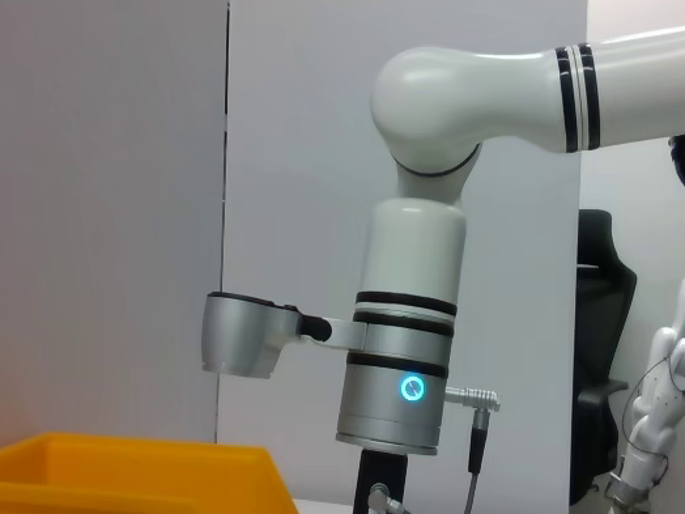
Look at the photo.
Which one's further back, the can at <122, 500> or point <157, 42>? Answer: point <157, 42>
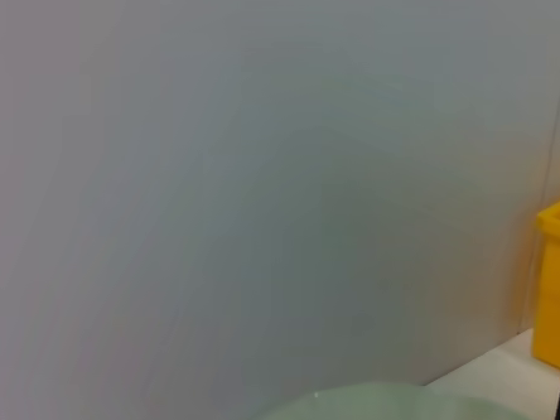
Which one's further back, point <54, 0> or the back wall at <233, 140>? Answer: the back wall at <233, 140>
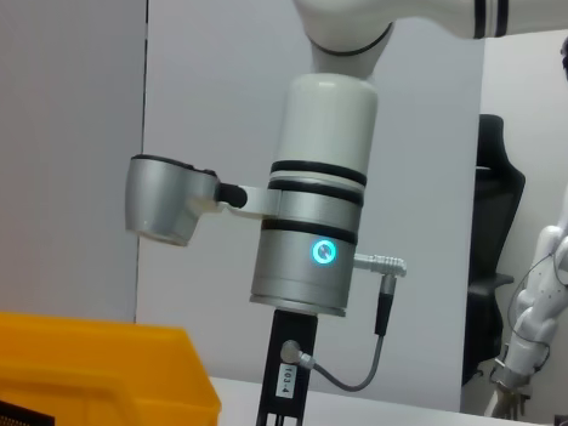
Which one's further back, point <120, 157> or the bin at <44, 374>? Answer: point <120, 157>
